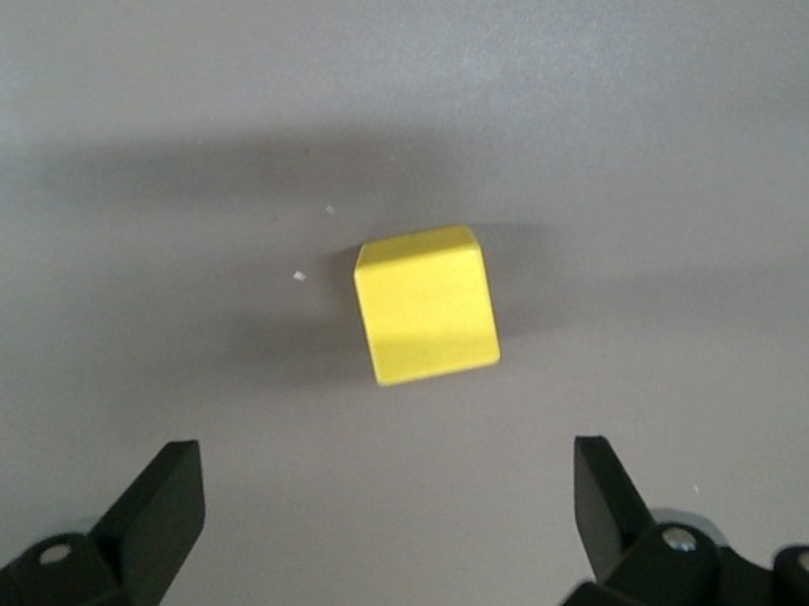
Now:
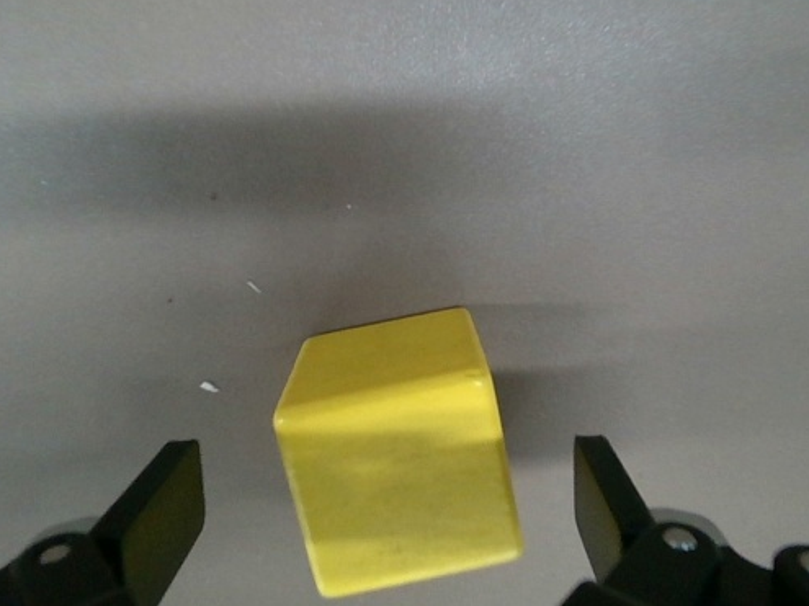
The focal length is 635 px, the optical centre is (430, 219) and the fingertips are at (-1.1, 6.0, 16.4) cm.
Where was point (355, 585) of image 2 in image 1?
[400, 375]
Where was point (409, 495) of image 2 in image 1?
[431, 320]
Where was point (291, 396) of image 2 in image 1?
[362, 261]
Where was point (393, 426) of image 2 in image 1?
[422, 277]
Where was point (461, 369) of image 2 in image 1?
[463, 245]
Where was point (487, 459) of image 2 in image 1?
[477, 298]
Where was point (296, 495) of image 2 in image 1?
[365, 318]
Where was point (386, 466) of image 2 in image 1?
[418, 301]
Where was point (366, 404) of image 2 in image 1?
[407, 264]
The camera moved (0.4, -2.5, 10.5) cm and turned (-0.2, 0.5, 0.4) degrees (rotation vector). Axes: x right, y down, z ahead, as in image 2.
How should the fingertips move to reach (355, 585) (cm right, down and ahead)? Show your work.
Match in image 1: (400, 375)
Lens distortion: small
Corrected for the turn = (400, 375) rotated by (0.2, -0.5, -0.4) degrees = (396, 373)
Parallax in y = 373 − 585 = -212 px
Pixels from centre = 373 − 219 = 154 px
Depth = (focal length × move down − pixels from centre × move ahead) ÷ parallax = (635 × (-2.5) − 154 × 10.5) ÷ (-212) = (-1587.5 − 1617) ÷ (-212) = -3204.5 ÷ (-212) = 15.1 cm
Right of the camera = (x − centre x) × depth ÷ focal length = (355 − 430) × 15.1 ÷ 635 = -1.8 cm
Down from the camera = (y − centre y) × depth ÷ focal length = (585 − 219) × 15.1 ÷ 635 = 8.7 cm
From the fingertips = (right, down, depth) − fingertips = (-1.8, 8.7, 15.1) − (-1.1, 6.0, 16.4) = (-0.7, 2.7, -1.3) cm
Would the fingertips close on that exact spot? no
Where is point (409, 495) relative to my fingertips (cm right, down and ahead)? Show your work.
Match in image 1: (431, 320)
Lens distortion: small
Corrected for the turn = (431, 320) rotated by (0.2, -0.5, -0.4) degrees = (426, 318)
Parallax in y = 318 − 495 = -177 px
Pixels from centre = 318 − 219 = 99 px
Depth = (focal length × move down − pixels from centre × move ahead) ÷ parallax = (635 × (-2.5) − 99 × 10.5) ÷ (-177) = (-1587.5 − 1039.5) ÷ (-177) = -2627 ÷ (-177) = 14.8 cm
Right of the camera = (x − centre x) × depth ÷ focal length = (409 − 430) × 14.8 ÷ 635 = -0.5 cm
Down from the camera = (y − centre y) × depth ÷ focal length = (495 − 219) × 14.8 ÷ 635 = 6.4 cm
From the fingertips = (right, down, depth) − fingertips = (-0.5, 6.4, 14.8) − (-1.1, 6.0, 16.4) = (0.6, 0.4, -1.6) cm
Would the fingertips close on that exact spot? yes
